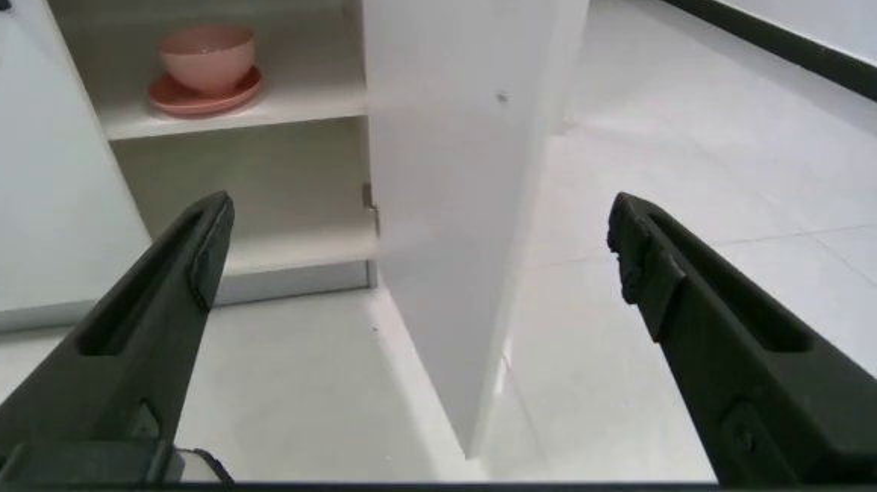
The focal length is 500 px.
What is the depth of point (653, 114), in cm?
143.3
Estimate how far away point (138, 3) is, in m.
1.007
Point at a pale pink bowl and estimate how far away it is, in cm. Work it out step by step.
Pixel: (212, 70)
Endpoints: (162, 59), (253, 59)
Span in the image = 253 − 162 = 91 px
Real span ≈ 12.3 cm
Depth = focal length × real span / span in the image = 500 × 12.3 / 91 = 67.6 cm
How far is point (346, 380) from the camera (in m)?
0.821
